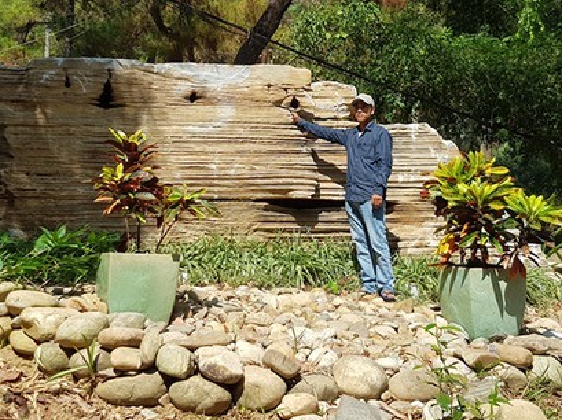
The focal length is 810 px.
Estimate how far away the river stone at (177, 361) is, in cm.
368.9
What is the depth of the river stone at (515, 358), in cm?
419.1
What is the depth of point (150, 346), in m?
3.76
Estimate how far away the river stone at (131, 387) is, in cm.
366.6
